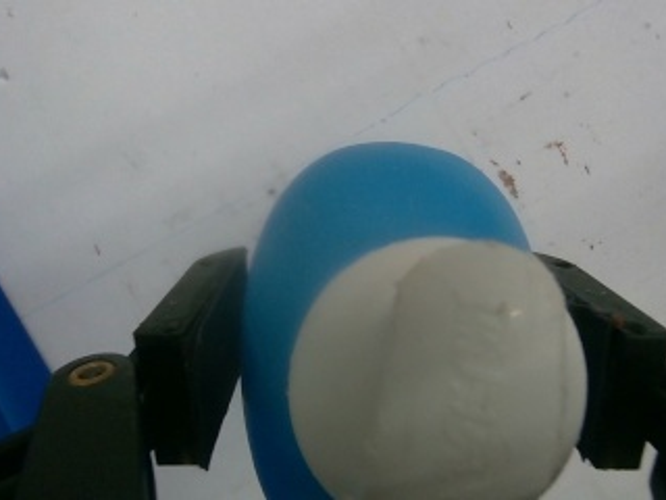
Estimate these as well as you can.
The scene depth at the spot at pixel 5,311 is 0.222m.
The scene depth at the spot at pixel 637,176 is 0.242m.
The scene depth at the spot at pixel 612,371 is 0.071m.
The scene depth at the spot at pixel 623,69 is 0.242m.
The scene depth at the spot at pixel 629,265 is 0.241m.
The scene depth at the spot at pixel 98,219 is 0.232m.
The scene depth at the spot at pixel 646,165 is 0.242m.
